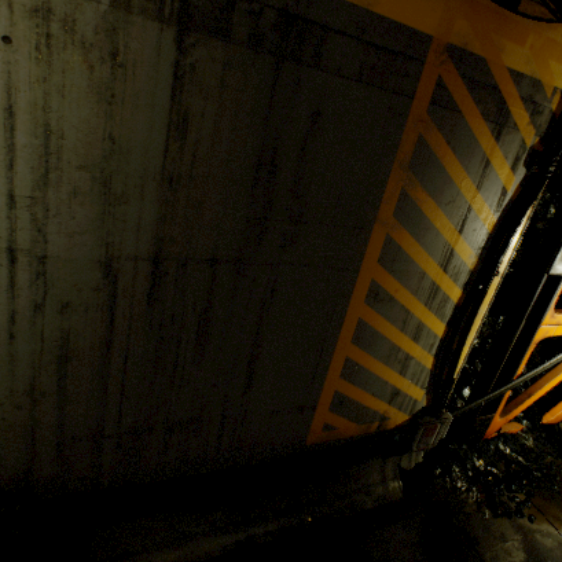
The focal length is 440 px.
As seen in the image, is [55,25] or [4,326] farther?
[4,326]

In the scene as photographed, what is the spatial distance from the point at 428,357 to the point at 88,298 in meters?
3.82

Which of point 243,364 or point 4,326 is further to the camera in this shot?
point 243,364

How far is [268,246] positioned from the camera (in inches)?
148

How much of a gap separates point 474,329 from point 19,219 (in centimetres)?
486

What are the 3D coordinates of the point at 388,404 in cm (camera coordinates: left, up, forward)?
(-138, -155, 547)

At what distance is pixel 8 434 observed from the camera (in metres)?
3.79

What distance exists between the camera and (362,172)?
3.70 m

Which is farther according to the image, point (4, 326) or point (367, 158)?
point (367, 158)

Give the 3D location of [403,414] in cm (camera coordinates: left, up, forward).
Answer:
(-164, -175, 570)

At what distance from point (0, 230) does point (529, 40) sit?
4418 millimetres

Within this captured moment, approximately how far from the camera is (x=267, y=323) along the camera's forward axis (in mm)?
4148

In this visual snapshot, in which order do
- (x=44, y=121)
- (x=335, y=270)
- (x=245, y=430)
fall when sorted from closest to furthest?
1. (x=44, y=121)
2. (x=335, y=270)
3. (x=245, y=430)

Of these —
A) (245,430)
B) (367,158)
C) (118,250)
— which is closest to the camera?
(118,250)

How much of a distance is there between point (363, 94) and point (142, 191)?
1.82 meters

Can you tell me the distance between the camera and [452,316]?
16.7 feet

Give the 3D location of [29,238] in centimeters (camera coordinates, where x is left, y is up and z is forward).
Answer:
(160, 29, 311)

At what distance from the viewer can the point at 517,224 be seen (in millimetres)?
4599

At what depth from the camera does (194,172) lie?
3.24 meters

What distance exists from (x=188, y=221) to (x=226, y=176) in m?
0.44

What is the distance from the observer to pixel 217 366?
4.19 m

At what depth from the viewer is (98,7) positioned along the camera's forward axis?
8.53 feet

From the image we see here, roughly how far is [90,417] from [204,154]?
2.40 metres
